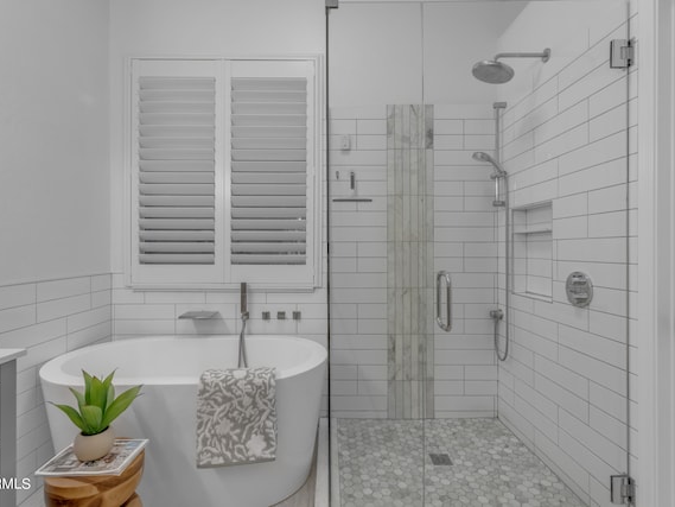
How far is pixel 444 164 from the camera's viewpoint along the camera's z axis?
5.38 ft

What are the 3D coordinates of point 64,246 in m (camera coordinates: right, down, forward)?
(-1.58, -0.04, 2.18)

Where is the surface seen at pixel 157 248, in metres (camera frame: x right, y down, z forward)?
(-1.23, -0.03, 2.60)

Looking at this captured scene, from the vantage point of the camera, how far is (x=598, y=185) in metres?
1.70

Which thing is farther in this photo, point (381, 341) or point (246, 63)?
point (246, 63)

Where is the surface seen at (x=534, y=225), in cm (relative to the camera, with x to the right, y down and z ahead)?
(83, -12, 167)

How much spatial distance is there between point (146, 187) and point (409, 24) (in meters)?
1.92

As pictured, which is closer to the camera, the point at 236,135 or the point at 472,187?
the point at 472,187

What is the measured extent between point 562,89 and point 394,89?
2.34ft

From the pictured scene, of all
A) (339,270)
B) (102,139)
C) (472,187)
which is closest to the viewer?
(472,187)

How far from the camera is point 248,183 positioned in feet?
8.51

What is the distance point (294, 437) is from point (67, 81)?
92.2 inches

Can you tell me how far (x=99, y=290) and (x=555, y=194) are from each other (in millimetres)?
2670

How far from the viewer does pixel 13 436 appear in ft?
3.22

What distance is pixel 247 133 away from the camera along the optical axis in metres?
2.60

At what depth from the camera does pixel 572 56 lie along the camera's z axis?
1.71 meters

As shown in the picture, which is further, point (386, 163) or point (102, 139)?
point (102, 139)

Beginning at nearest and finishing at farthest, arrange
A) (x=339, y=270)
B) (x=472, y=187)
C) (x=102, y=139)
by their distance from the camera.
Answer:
(x=472, y=187), (x=339, y=270), (x=102, y=139)

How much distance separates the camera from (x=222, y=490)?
1762mm

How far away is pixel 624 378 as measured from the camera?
167 centimetres

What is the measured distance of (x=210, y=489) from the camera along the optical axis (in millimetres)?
1754

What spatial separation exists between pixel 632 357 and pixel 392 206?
3.86 feet

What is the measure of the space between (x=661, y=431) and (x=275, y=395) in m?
1.55
